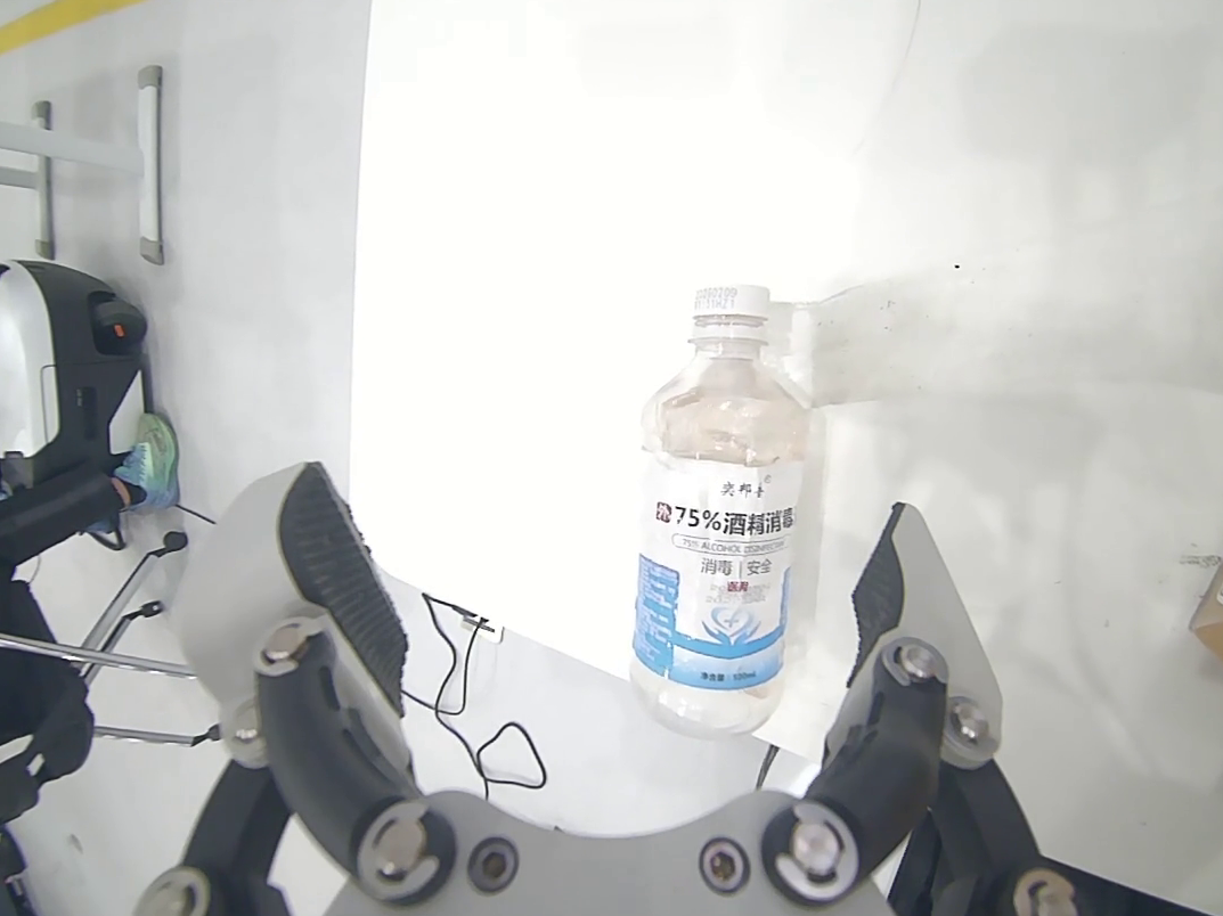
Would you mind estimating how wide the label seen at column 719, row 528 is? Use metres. 0.059 metres
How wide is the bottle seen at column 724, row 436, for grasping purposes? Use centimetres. 5.9 centimetres
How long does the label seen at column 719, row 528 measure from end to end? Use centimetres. 8.8 centimetres
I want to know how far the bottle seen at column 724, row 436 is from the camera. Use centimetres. 19.7 centimetres
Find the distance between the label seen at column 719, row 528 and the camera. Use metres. 0.202 metres
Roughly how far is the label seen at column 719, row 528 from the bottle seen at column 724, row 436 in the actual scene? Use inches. 1.3 inches
